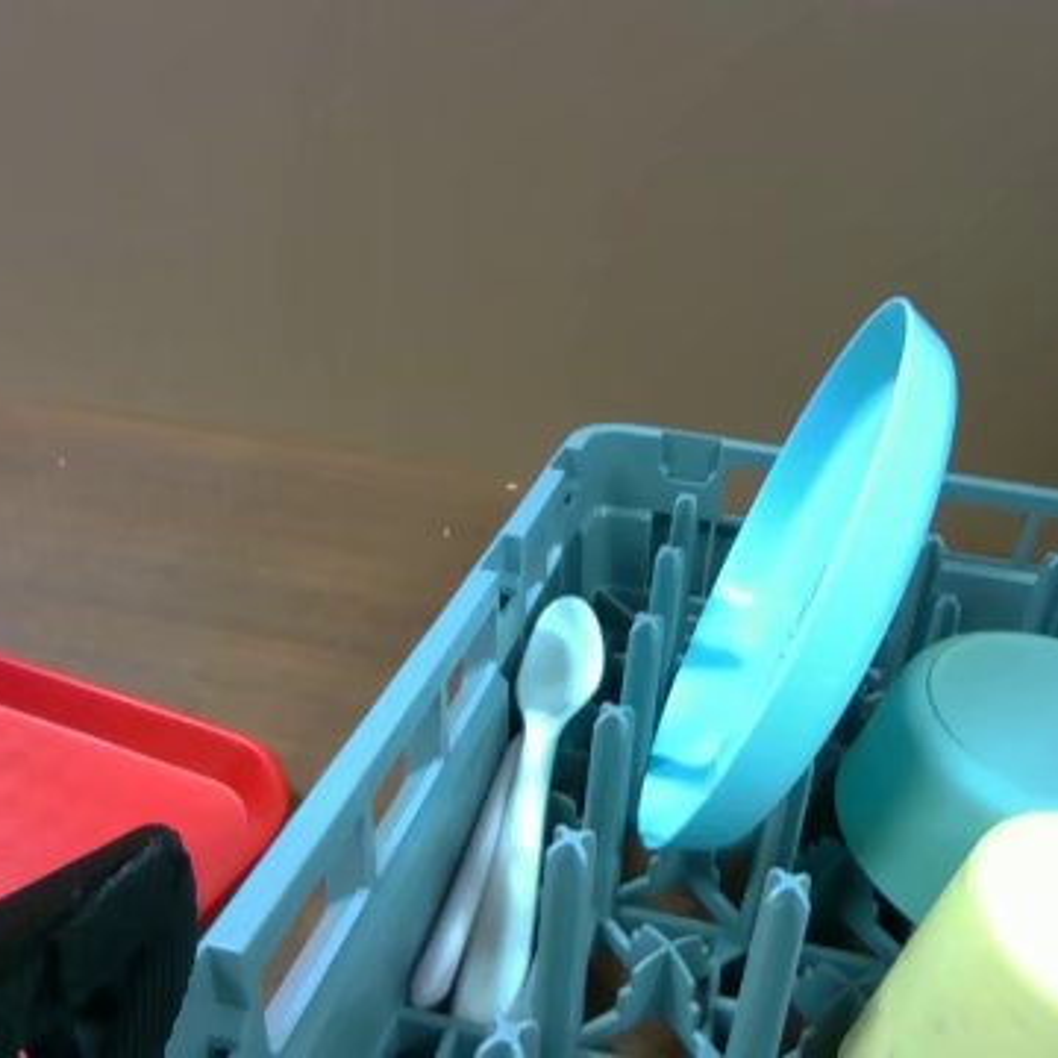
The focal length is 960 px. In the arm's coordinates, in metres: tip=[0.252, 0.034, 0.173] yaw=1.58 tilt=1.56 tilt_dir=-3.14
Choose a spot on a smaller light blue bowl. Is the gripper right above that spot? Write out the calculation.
Smaller light blue bowl: at (856, 542)
Going straight down, the gripper lands: below the picture
Gap right in the picture: about 0.050 m
Gap up in the picture: about 0.130 m
Picture right, in the arm's axes = (cos(yaw), sin(yaw)) = (cos(1.58), sin(1.58)) = (-0.009, 1.000)
Picture up, in the arm's axes = (-sin(yaw), cos(yaw)) = (-1.000, -0.009)
Move = gap right * picture right + gap up * picture up = 0.050 * (-0.009, 1.000) + 0.130 * (-1.000, -0.009) = (-0.130, 0.049) m
Target = tip + move = (0.252, 0.034) + (-0.130, 0.049) = (0.122, 0.083) m
Distance to move = sqrt((-0.130)^2 + 0.049^2) = 0.139 m
Lined up (within 0.02 m)? 0.139 >= 0.02, so no
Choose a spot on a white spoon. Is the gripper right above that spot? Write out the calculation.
White spoon: at (562, 659)
Going straight down, the gripper lands: below the picture
Gap right in the picture: about -0.020 m
Gap up in the picture: about 0.233 m
Picture right, in the arm's axes = (cos(yaw), sin(yaw)) = (cos(1.58), sin(1.58)) = (-0.009, 1.000)
Picture up, in the arm's axes = (-sin(yaw), cos(yaw)) = (-1.000, -0.009)
Move = gap right * picture right + gap up * picture up = -0.020 * (-0.009, 1.000) + 0.233 * (-1.000, -0.009) = (-0.233, -0.022) m
Target = tip + move = (0.252, 0.034) + (-0.233, -0.022) = (0.019, 0.012) m
Distance to move = sqrt((-0.233)^2 + (-0.022)^2) = 0.234 m
Lined up (within 0.02 m)? 0.234 >= 0.02, so no
